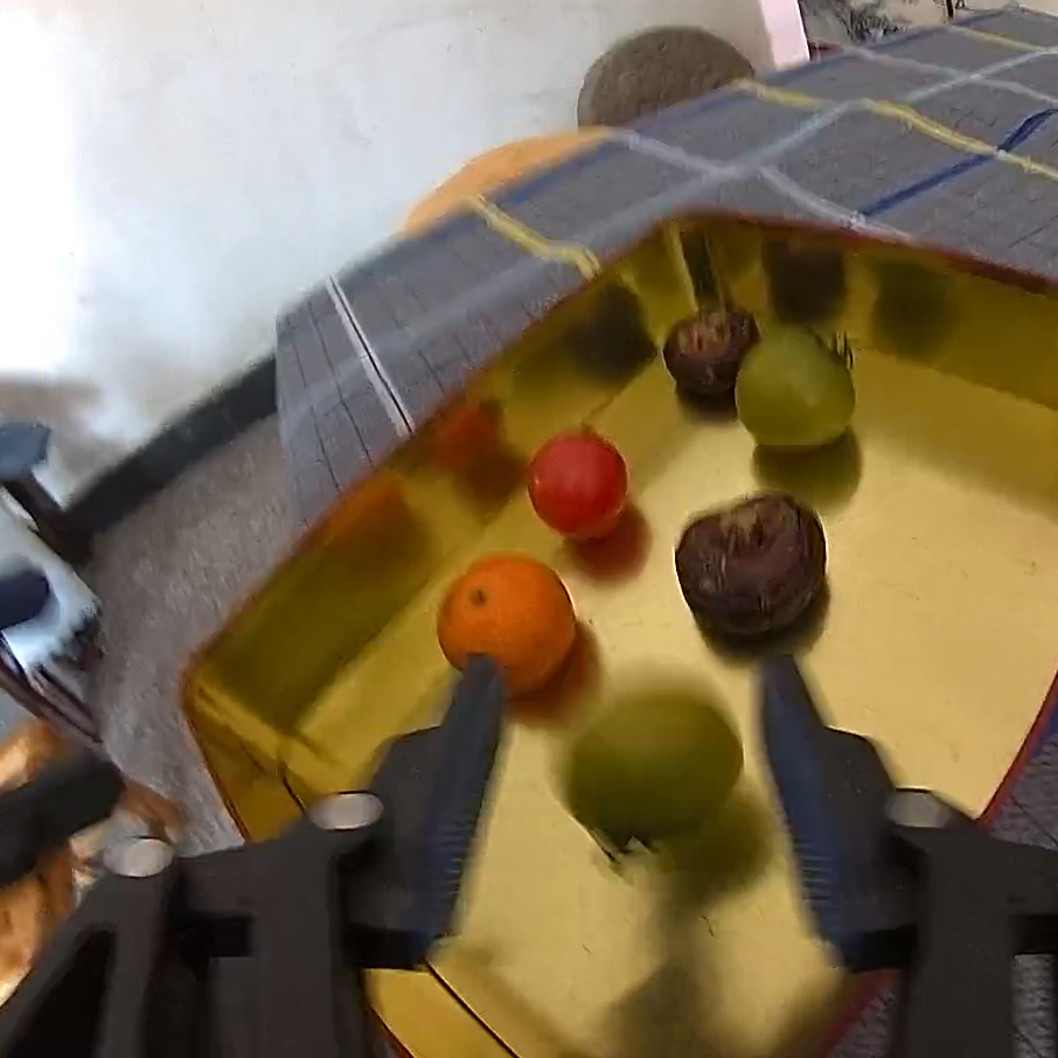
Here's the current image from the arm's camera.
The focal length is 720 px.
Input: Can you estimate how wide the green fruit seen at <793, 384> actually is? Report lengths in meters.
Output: 0.035 m.
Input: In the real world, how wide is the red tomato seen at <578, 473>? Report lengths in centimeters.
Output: 3.0 cm.
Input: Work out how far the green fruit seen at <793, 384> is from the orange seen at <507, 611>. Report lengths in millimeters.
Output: 102 mm.
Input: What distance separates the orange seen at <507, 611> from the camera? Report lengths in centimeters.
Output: 17.8 cm.
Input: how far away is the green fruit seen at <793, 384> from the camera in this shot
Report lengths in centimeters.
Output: 20.3 cm.
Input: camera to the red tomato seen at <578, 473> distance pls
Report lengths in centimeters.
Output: 20.6 cm.
